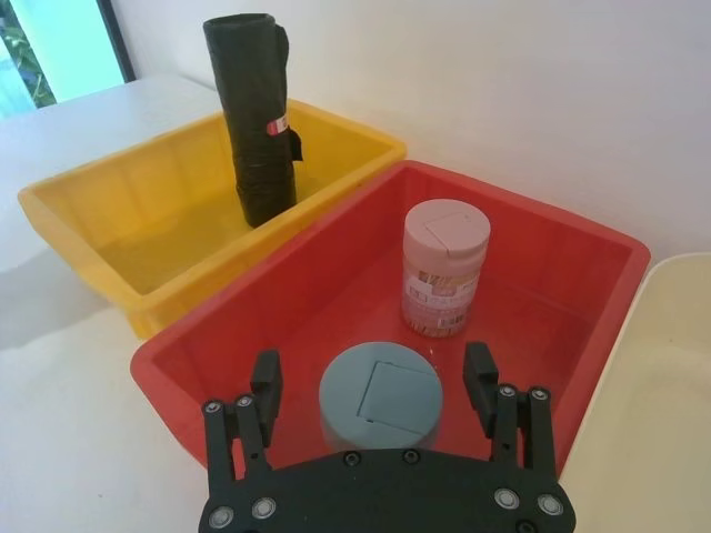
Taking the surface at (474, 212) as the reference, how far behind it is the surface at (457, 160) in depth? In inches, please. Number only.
5.8
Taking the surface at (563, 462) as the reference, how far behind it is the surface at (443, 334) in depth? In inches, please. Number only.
5.1
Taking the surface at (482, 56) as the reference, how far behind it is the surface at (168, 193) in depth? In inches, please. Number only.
2.1
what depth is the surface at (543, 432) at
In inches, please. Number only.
5.4
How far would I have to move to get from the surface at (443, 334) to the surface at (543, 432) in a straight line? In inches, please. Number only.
6.0
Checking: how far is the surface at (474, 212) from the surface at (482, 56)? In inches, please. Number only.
6.1
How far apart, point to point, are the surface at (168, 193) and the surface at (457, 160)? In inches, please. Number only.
10.5
